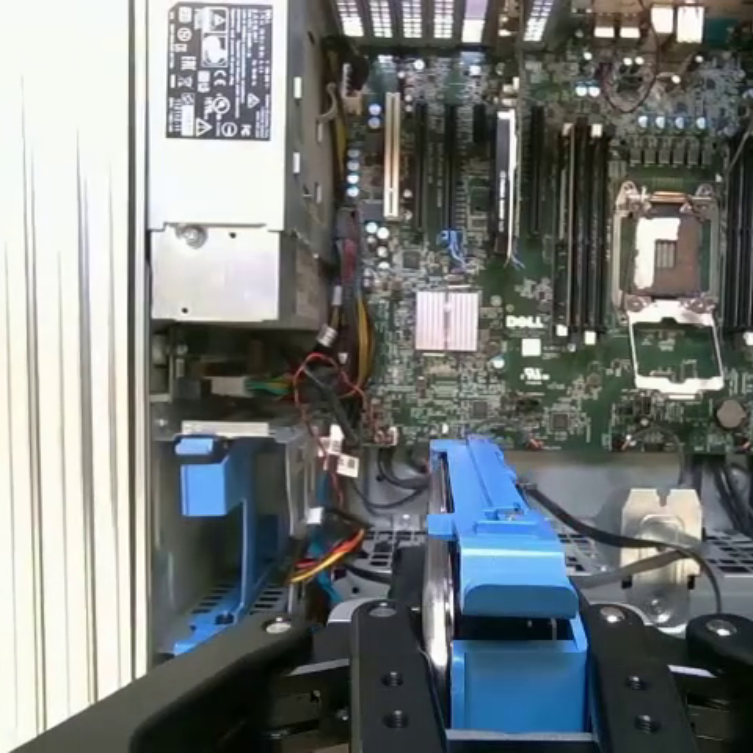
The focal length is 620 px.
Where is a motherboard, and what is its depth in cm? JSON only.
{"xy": [573, 243], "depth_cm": 43.8}
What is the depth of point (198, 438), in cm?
31.0
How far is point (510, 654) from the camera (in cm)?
9.3
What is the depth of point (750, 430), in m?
0.452
